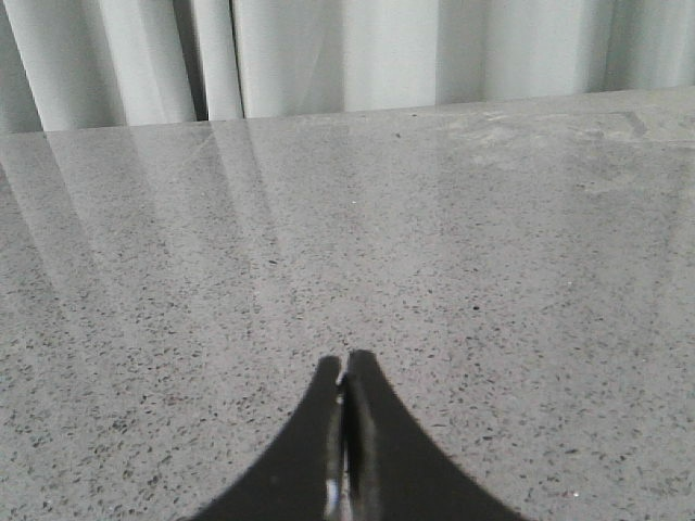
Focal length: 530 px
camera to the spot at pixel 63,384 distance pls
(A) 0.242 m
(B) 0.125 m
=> (A) 0.242 m
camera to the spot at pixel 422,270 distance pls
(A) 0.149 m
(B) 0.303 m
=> (B) 0.303 m
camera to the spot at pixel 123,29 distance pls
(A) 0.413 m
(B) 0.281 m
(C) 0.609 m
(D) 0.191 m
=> (C) 0.609 m
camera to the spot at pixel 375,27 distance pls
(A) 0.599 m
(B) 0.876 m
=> (A) 0.599 m
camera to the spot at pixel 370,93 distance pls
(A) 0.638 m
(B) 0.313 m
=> (A) 0.638 m
